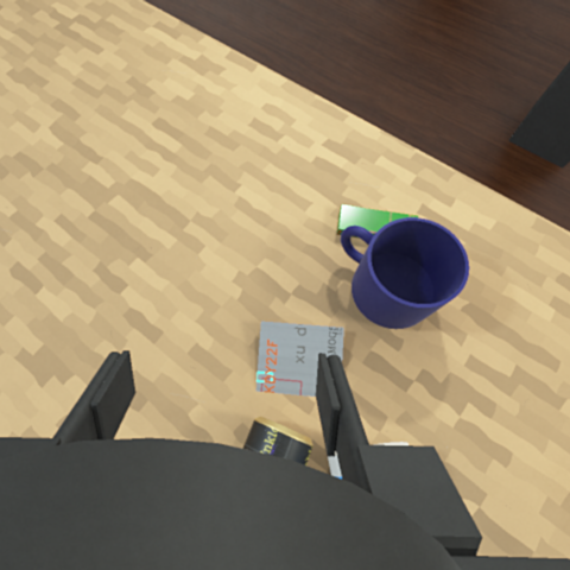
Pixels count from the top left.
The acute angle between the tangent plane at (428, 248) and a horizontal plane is 90°.
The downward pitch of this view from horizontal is 70°.
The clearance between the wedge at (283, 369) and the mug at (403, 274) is 1.1 in.
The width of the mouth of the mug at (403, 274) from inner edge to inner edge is 3.0 in.
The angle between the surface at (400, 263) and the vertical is 89°.
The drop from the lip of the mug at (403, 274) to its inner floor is 2.6 in.
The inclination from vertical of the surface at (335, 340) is 75°.
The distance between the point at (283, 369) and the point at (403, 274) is 6.1 in.
